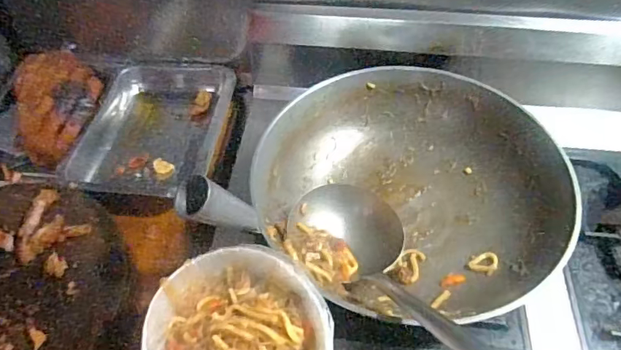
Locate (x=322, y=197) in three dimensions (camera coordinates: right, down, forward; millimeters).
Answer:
(13, 24, 536)

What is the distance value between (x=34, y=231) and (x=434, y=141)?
479 millimetres

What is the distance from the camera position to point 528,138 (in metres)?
0.575

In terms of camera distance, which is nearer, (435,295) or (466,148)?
(435,295)

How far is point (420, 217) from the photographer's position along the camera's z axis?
22.87 inches

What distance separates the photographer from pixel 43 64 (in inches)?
28.29

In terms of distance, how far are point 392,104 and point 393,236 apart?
0.663 ft

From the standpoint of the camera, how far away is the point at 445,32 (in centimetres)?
104.0

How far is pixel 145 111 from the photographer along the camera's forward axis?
0.766m

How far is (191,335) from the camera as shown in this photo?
413 millimetres

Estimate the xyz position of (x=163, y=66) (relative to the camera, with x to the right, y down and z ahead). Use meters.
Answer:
(-0.238, -0.175, 0.794)

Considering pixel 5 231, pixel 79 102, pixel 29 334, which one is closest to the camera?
pixel 29 334

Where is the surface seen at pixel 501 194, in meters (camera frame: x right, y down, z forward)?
(0.223, 0.023, 0.574)

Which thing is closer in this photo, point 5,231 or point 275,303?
point 275,303

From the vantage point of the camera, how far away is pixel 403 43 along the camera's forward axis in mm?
1069

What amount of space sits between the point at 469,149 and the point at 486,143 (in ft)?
0.072

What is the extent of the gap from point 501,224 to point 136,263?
40.9cm

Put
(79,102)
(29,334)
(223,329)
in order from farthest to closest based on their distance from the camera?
(79,102), (29,334), (223,329)

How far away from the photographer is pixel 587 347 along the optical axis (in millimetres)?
504

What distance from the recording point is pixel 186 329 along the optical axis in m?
0.424

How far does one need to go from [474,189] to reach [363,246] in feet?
0.585

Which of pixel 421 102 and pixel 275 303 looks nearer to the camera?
pixel 275 303

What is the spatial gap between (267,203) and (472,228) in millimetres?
237
